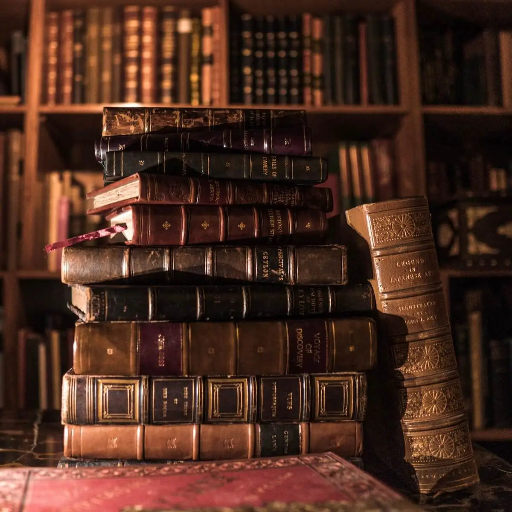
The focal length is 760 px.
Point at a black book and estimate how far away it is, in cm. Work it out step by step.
Position in the image: (215, 302)
Endpoints: (68, 304), (373, 300)
Size in the image = √((373 - 68)² + (304 - 300)²) = 305 px
Actual size ≈ 22.8 cm
Depth = focal length × actual size / size in the image = 760 × 22.8 / 305 = 56.8 cm
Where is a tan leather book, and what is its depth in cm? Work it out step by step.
Position in the image: (225, 347)
Endpoints: (73, 349), (374, 345)
Size in the image = √((374 - 73)² + (349 - 345)²) = 301 px
Actual size ≈ 22.3 cm
Depth = focal length × actual size / size in the image = 760 × 22.3 / 301 = 56.3 cm
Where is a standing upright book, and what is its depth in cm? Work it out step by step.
Position in the image: (411, 350)
Endpoints: (389, 200), (434, 491)
Size in the image = √((434 - 389)² + (491 - 200)²) = 294 px
Actual size ≈ 22.6 cm
Depth = focal length × actual size / size in the image = 760 × 22.6 / 294 = 58.4 cm
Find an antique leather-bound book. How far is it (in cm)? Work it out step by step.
Position in the image: (212, 399)
Endpoints: (63, 401), (364, 397)
Size in the image = √((364 - 63)² + (401 - 397)²) = 301 px
Actual size ≈ 22.2 cm
Depth = focal length × actual size / size in the image = 760 × 22.2 / 301 = 56.1 cm
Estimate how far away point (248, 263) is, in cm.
58.5
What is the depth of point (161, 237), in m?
0.580
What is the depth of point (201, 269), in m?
0.578
